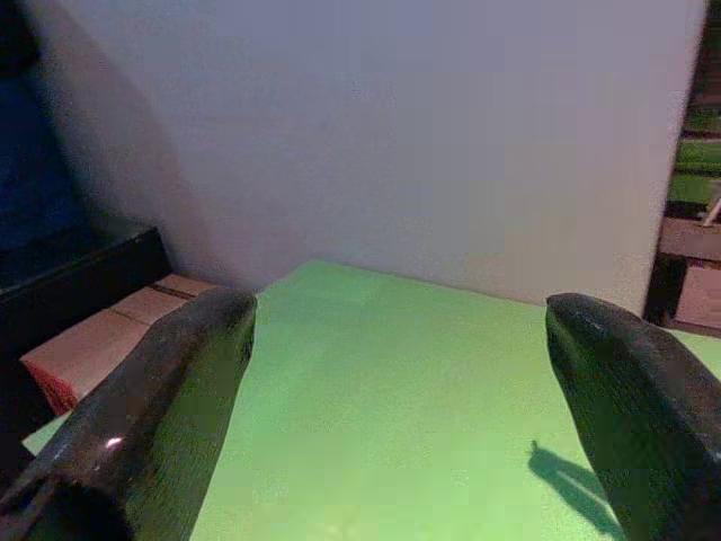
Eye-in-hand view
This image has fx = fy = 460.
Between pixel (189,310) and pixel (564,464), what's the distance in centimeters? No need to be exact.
37
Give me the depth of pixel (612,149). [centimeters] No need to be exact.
46
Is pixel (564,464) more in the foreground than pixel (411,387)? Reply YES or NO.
YES
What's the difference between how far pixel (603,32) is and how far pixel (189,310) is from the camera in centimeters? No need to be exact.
34
